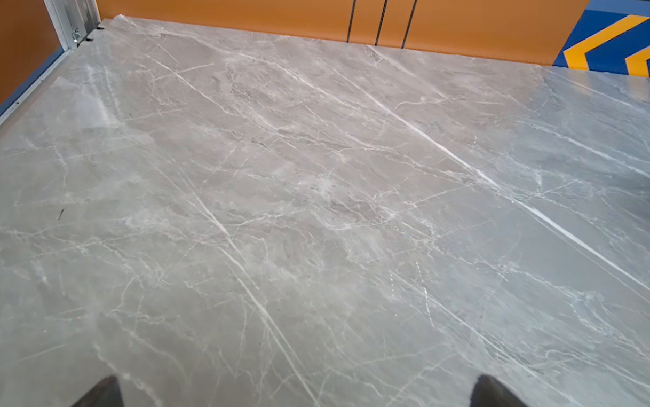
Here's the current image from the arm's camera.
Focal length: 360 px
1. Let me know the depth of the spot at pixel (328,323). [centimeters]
20
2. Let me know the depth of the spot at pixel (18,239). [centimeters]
20
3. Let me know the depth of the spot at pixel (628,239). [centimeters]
28
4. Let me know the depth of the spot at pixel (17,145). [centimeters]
25
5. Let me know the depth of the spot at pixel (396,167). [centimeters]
30
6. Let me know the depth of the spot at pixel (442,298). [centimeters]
22
